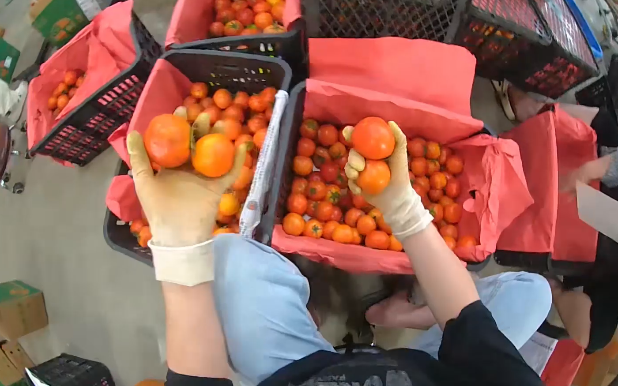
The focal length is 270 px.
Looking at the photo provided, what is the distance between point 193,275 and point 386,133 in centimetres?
28.9

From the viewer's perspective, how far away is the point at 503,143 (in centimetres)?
51.0

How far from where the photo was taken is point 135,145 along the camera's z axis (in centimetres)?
22.6

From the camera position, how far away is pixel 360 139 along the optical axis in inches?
14.09

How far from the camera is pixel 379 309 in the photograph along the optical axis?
2.190ft

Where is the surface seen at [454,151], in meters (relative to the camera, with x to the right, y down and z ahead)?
(0.410, -0.114, 0.684)

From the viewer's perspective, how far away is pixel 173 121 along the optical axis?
241 mm

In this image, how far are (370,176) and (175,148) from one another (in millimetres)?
260

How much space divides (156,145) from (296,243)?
0.318m

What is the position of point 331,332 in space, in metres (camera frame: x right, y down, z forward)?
(0.070, 0.412, 0.726)

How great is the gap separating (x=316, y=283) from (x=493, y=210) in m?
0.495

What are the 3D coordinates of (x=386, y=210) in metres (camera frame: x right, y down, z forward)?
(0.116, 0.026, 0.396)

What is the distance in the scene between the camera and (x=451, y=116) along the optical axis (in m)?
0.544

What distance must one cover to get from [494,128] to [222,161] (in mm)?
903

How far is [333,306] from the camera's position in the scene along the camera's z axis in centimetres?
72.3

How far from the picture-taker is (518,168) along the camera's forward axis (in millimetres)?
527

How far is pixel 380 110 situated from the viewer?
0.596 meters

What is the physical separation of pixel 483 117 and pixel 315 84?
2.202 ft
